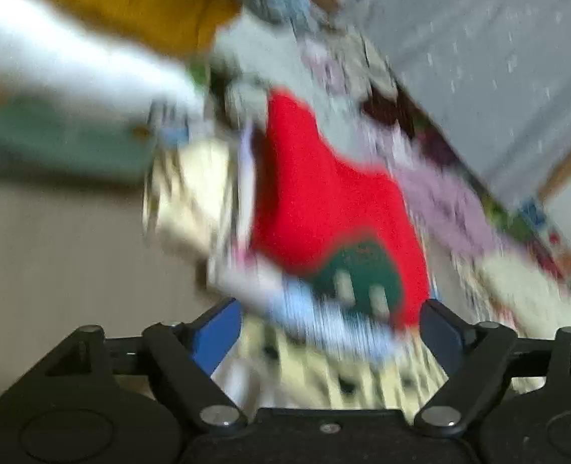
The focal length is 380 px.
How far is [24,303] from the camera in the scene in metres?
0.16

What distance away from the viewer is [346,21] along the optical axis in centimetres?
133.4

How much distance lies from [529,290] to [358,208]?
94.6 centimetres

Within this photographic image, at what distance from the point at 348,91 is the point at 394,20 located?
19.07 inches

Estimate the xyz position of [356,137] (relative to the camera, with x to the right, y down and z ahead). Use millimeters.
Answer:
(138, -187, 718)

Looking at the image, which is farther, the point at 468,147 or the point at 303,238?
the point at 468,147

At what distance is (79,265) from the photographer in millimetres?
206

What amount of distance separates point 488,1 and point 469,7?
97 mm

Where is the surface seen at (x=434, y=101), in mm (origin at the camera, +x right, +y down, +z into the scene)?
(601, -537, 1384)

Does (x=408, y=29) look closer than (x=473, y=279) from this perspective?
No

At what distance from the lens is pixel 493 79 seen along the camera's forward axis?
1.28 m

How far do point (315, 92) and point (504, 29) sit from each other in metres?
1.18

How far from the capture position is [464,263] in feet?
3.64

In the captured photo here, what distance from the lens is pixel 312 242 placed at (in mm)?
245

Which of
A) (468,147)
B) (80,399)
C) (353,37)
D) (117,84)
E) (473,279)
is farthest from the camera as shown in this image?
(468,147)

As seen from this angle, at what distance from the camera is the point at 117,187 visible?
0.28 m

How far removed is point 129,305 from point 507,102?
1.59 m

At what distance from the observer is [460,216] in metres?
1.19

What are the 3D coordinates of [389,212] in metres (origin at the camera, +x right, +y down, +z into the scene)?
(0.100, -0.018, 0.349)

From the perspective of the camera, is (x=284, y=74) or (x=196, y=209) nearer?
(x=196, y=209)

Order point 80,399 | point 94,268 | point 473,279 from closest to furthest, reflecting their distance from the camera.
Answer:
point 80,399
point 94,268
point 473,279

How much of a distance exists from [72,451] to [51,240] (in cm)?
19.1

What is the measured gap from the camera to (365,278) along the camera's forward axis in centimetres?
26.8
